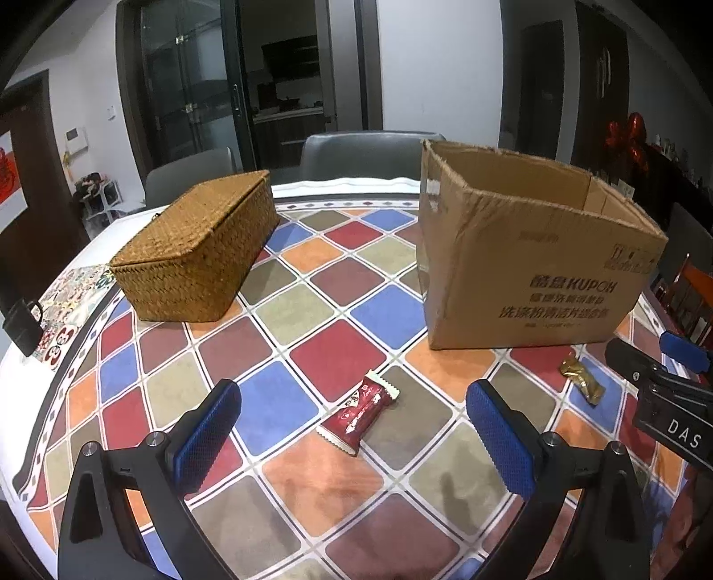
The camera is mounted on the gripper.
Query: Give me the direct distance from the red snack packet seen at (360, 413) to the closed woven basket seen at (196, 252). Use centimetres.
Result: 21.0 cm
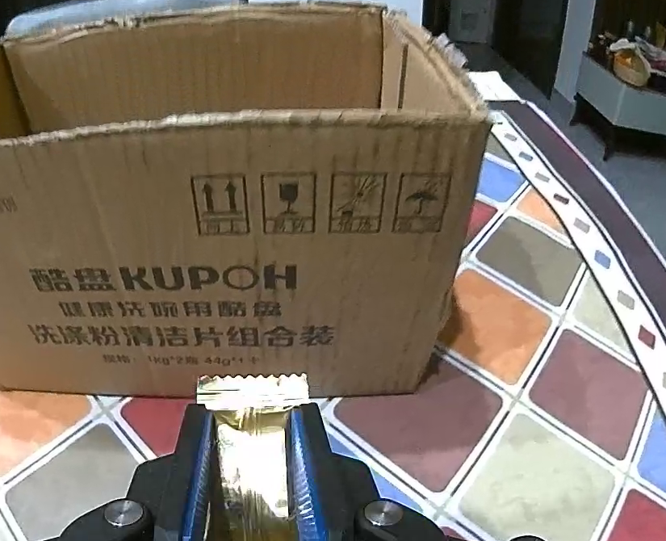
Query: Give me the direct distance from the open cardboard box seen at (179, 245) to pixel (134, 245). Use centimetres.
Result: 1.6 cm
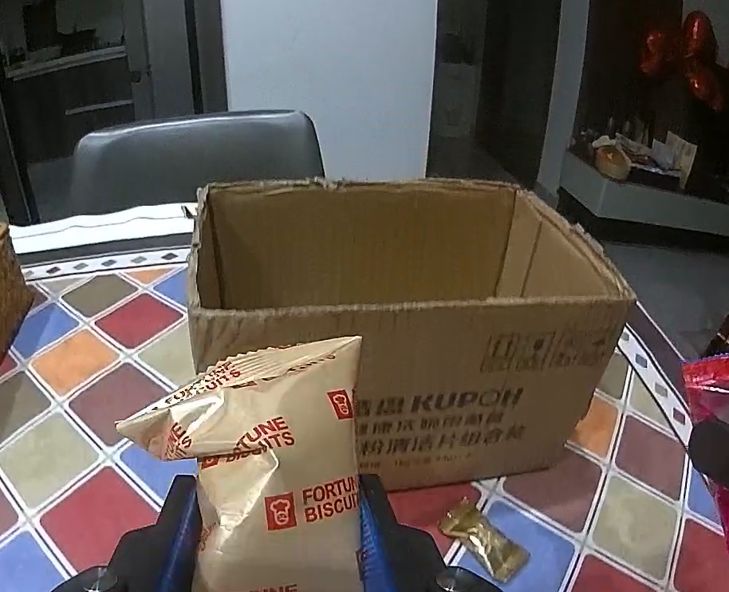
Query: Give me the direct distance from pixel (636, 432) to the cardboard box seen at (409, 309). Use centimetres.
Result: 28.6 cm
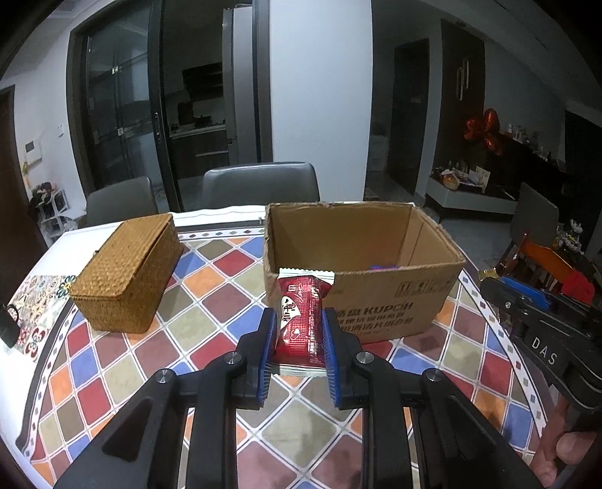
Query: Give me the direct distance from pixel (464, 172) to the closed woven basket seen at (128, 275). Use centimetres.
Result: 281.0 cm
